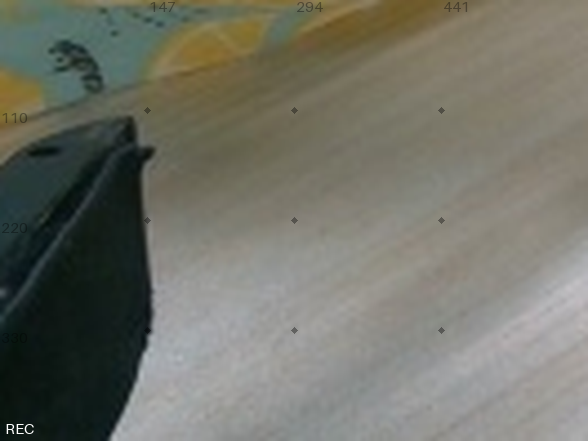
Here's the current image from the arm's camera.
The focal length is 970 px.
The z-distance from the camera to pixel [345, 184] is 14.7 cm.
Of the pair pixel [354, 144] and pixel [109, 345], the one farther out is pixel [354, 144].
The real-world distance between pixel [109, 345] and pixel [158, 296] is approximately 4.8 cm.
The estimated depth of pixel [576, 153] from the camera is 14.7 cm.
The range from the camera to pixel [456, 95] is 15.3 cm.
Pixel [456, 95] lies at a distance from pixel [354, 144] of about 1.9 cm.
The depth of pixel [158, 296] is 14.2 cm.
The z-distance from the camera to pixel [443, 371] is 13.4 cm.
